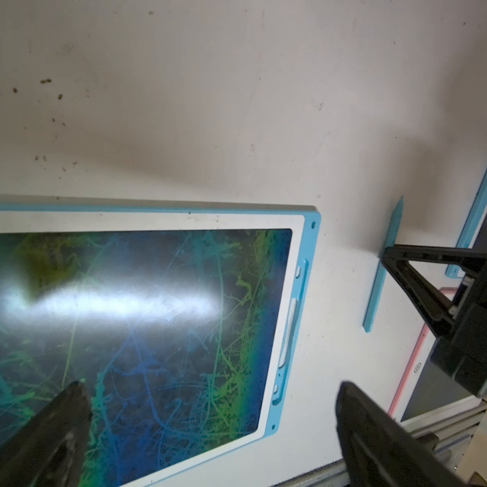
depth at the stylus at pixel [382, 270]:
24.4 centimetres
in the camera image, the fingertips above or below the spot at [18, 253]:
below
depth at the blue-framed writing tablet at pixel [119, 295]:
14.6 centimetres
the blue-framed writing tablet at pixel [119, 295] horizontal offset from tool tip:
4.9 centimetres left
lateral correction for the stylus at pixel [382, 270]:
right
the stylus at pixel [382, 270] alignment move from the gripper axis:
15.3 centimetres right, 4.4 centimetres down
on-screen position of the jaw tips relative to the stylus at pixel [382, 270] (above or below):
below
